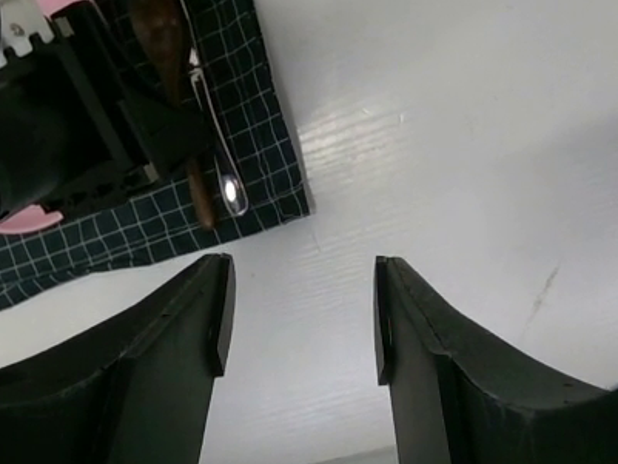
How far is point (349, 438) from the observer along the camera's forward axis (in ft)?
1.348

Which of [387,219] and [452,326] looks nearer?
[452,326]

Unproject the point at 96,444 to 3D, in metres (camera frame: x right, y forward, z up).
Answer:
(-0.025, 0.073, -0.025)

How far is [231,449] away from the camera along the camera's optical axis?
1.444 feet

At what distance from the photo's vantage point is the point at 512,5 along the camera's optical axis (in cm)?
33.0

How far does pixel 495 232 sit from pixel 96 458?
0.315 m

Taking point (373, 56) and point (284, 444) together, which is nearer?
point (373, 56)

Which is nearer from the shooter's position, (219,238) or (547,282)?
(547,282)

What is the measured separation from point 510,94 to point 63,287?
1.124ft

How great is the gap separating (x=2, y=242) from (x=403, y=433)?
1.412 feet

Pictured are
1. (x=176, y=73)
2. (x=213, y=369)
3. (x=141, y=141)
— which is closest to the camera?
(x=213, y=369)

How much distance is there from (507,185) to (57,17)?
25.6 centimetres

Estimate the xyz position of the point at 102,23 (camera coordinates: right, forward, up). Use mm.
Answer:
(-102, 294, 103)

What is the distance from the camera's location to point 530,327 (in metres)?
0.361

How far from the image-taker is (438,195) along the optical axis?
1.189 ft

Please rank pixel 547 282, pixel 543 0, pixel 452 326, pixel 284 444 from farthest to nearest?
pixel 284 444 > pixel 547 282 > pixel 543 0 > pixel 452 326

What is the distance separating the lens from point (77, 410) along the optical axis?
67mm

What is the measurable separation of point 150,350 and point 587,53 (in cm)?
31.3

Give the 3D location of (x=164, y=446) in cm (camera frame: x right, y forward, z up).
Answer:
(-2.4, 10.1, -3.5)

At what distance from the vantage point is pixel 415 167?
36.3 cm

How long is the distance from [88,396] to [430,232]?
0.314 meters

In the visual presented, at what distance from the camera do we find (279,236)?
398mm

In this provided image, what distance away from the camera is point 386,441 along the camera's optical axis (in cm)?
40.3
